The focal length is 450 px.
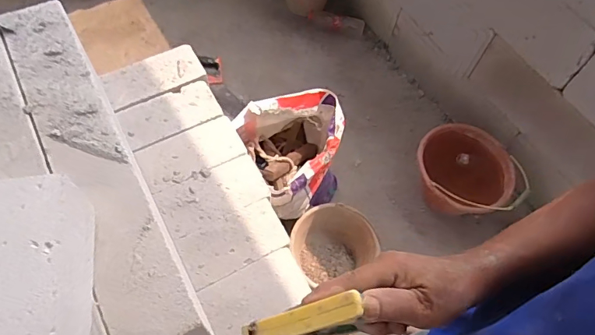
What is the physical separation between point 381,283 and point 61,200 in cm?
34.7

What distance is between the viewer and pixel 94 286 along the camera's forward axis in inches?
21.49

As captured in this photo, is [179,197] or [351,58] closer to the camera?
[179,197]

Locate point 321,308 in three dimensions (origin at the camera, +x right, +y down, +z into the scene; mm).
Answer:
(19, 116, 367)

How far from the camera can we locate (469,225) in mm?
1435

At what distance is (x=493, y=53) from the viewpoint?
130.8 centimetres

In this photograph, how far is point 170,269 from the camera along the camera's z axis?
0.56 metres

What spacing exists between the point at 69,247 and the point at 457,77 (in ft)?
4.44

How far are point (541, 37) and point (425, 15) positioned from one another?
401 millimetres

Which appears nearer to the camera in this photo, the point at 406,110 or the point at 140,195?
the point at 140,195

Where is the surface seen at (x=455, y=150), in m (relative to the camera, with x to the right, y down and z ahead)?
(0.487, -0.051, 1.380)

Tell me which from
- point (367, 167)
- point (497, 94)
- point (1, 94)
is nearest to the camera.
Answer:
point (1, 94)

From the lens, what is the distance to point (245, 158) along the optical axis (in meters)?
0.86

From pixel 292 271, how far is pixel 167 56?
20.79 inches

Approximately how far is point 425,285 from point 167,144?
0.62m

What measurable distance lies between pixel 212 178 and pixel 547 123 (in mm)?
984

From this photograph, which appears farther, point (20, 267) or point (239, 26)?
point (239, 26)

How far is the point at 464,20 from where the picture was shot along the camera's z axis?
1.34 metres

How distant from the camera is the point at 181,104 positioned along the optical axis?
0.91 meters

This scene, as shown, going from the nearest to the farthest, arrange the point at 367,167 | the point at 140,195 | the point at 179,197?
the point at 140,195, the point at 179,197, the point at 367,167

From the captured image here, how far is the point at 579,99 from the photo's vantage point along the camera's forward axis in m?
1.10

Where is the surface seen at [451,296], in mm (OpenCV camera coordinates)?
(130, 109, 380)

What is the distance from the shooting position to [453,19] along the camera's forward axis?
1372 millimetres
